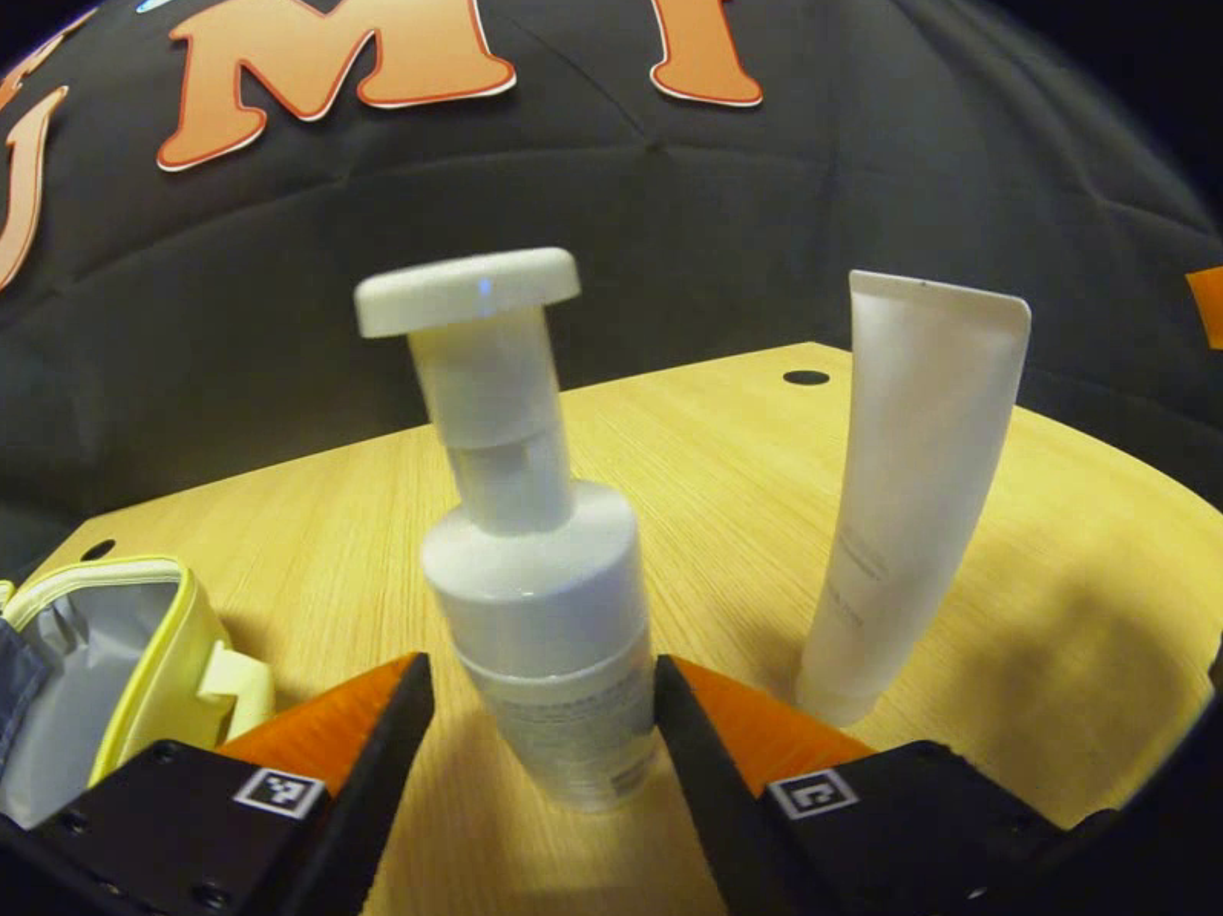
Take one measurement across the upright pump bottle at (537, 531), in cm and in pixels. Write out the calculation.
True span ≈ 4.6 cm
Edges: (420, 560), (632, 508)
Span in pixels = √((632 − 420)² + (560 − 508)²) = 218 px
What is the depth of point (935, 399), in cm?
8.5
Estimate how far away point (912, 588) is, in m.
0.11
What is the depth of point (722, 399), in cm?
47.7
